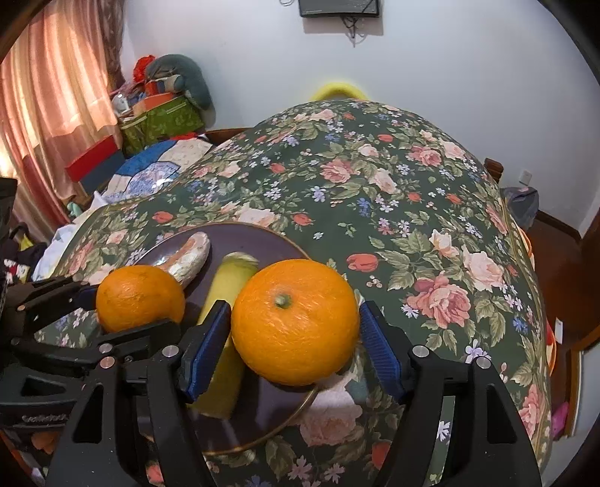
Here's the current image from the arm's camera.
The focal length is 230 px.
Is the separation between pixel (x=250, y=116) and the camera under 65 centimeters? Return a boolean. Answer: False
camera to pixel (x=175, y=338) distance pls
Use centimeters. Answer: 11.4 centimeters
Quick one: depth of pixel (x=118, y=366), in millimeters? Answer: 57 millimeters
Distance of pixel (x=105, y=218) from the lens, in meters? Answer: 0.262 meters
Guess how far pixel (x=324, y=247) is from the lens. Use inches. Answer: 8.3 inches
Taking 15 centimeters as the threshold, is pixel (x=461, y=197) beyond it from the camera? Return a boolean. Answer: True
